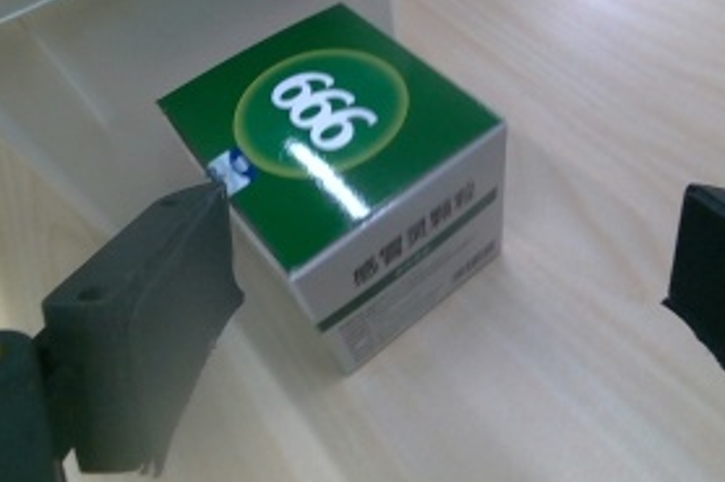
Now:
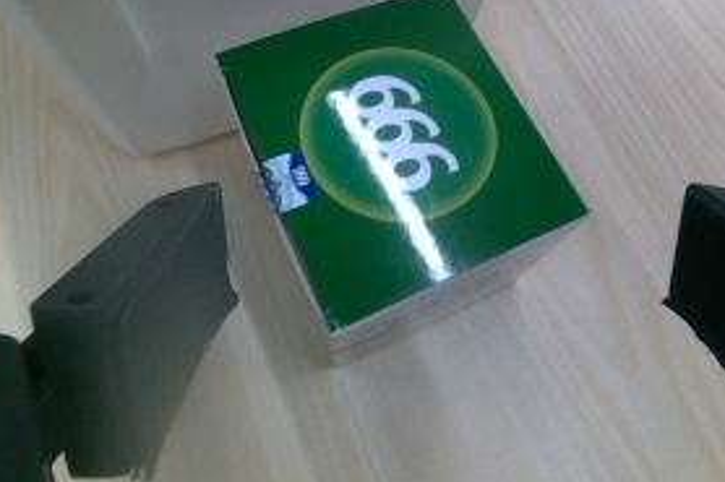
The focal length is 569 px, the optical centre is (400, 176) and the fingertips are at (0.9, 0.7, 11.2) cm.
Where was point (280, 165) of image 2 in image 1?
[222, 162]
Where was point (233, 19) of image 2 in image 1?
[167, 71]
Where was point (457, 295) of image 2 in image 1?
[440, 266]
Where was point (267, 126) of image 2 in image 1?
[206, 137]
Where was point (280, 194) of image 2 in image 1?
[225, 182]
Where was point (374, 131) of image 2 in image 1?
[297, 115]
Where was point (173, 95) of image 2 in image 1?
[139, 164]
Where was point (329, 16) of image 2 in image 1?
[247, 48]
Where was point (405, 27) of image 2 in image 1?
[310, 37]
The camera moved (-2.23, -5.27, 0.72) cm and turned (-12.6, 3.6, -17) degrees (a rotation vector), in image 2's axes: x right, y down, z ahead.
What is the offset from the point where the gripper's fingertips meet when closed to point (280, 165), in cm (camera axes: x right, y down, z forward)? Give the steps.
Match in image 1: (222, 162)
Lens distortion: small
Corrected for the turn = (222, 162) rotated by (12.6, -3.6, 17) degrees = (206, -27)
Parallax in y = -27 − 165 = -192 px
Pixels from centre = -27 − 176 = -203 px
Depth = (focal length × move down − pixels from centre × move ahead) ÷ parallax = (569 × (-5.27) − (-203) × 0.72) ÷ (-192) = (-2998.63 − (-146.16)) ÷ (-192) = -2852.47 ÷ (-192) = 14.9 cm
Right of the camera = (x − centre x) × depth ÷ focal length = (280 − 400) × 14.9 ÷ 569 = -3.1 cm
Down from the camera = (y − centre y) × depth ÷ focal length = (165 − 176) × 14.9 ÷ 569 = -0.3 cm
Offset = (right, down, depth) − fingertips = (-3.1, -0.3, 14.9) − (0.9, 0.7, 11.2) = (-4.0, -1.0, 3.7) cm
Is that point where the fingertips would close? no
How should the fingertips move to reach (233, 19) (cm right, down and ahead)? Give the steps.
Match in image 1: (167, 71)
Lens distortion: small
Corrected for the turn = (167, 71) rotated by (12.6, -3.6, 17) degrees = (169, -148)
Parallax in y = -148 − 19 = -167 px
Pixels from centre = -148 − 176 = -324 px
Depth = (focal length × move down − pixels from centre × move ahead) ÷ parallax = (569 × (-5.27) − (-324) × 0.72) ÷ (-167) = (-2998.63 − (-233.28)) ÷ (-167) = -2765.35 ÷ (-167) = 16.6 cm
Right of the camera = (x − centre x) × depth ÷ focal length = (233 − 400) × 16.6 ÷ 569 = -4.9 cm
Down from the camera = (y − centre y) × depth ÷ focal length = (19 − 176) × 16.6 ÷ 569 = -4.6 cm
Offset = (right, down, depth) − fingertips = (-4.9, -4.6, 16.6) − (0.9, 0.7, 11.2) = (-5.8, -5.3, 5.4) cm
Is that point where the fingertips would close? no
